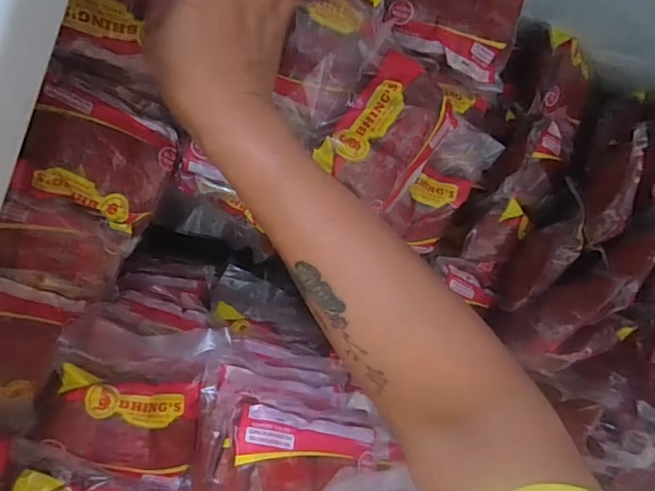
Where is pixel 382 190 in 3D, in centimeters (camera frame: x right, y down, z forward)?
(4.5, -4.6, 40.2)

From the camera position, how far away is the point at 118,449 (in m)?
0.374

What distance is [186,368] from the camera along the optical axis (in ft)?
1.294

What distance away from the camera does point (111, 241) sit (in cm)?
40.5

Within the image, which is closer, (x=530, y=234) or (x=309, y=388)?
(x=309, y=388)

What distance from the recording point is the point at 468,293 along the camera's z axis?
492mm

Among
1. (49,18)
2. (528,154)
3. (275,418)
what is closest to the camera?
(49,18)

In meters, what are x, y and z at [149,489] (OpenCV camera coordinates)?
(-0.146, 0.197, 0.388)

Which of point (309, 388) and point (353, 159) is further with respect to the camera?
point (309, 388)

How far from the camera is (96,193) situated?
0.364 metres

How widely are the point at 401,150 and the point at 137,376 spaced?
280 millimetres

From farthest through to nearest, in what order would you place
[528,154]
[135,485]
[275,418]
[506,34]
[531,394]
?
[528,154] → [506,34] → [135,485] → [275,418] → [531,394]

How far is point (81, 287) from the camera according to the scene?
0.402 meters

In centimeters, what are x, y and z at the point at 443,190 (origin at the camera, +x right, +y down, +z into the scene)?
(10.7, -5.2, 45.6)

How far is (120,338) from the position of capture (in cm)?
40.4

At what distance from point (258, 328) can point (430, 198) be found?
220mm

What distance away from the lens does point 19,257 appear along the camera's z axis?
1.235ft

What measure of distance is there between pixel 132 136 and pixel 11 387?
0.227 meters

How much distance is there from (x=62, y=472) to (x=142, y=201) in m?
0.221

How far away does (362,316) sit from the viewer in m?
0.257

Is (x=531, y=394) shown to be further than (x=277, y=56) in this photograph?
No

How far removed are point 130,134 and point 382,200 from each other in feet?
0.697

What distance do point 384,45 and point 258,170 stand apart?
16.7 centimetres
